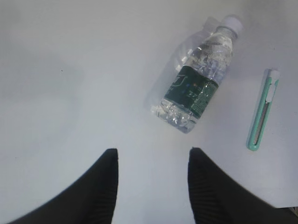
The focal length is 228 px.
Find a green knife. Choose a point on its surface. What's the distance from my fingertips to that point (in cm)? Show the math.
Where the fingertips would meet: at (153, 164), depth: about 12.0 cm
Green knife: at (261, 112), depth: about 35.8 cm
Forward = object depth - fingertip depth = 35.8 - 12.0 = 23.8 cm
Right of the fingertips: about 17.3 cm
Down from the fingertips: about -2.0 cm
Total distance = sqrt(forward^2 + right^2 + down^2) = sqrt(23.8^2 + 17.3^2 + (-2.0)^2) = 29.5 cm
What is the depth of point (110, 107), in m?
0.37
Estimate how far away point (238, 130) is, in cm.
36.4
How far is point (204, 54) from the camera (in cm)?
31.8
